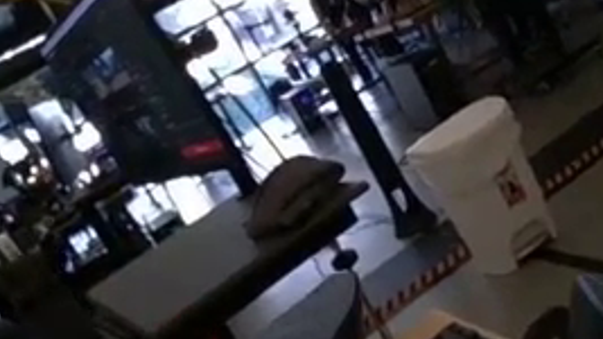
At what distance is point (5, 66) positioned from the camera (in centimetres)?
511.8

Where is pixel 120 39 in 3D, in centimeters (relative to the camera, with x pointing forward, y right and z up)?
(127.1, -29.3, 21.5)

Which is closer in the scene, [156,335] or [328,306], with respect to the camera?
[328,306]

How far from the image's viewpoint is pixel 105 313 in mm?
1443

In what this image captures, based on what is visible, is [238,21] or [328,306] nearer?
[328,306]

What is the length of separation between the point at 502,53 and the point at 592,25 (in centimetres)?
87.8

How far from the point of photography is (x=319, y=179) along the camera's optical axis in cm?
133.0

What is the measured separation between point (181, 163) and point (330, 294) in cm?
128.9

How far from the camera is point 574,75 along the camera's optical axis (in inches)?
185.35

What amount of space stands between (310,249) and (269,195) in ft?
0.470

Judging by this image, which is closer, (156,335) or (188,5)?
(156,335)

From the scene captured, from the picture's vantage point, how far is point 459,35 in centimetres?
515.9

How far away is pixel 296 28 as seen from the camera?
526.1 cm

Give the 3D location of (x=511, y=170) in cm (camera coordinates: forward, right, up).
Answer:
(276.8, 81.7, -0.4)

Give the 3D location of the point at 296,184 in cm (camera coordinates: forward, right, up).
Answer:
(132.8, -0.3, -2.7)

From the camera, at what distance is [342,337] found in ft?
0.285

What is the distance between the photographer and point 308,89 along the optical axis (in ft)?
16.813

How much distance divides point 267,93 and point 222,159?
3920 millimetres

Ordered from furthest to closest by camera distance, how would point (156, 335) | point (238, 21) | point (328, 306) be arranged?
point (238, 21) → point (156, 335) → point (328, 306)

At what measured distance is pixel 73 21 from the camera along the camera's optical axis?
53.43 inches

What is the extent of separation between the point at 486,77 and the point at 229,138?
422.3 centimetres

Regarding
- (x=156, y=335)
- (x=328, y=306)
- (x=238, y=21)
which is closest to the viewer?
(x=328, y=306)

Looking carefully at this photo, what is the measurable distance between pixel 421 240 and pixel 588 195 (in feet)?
2.882
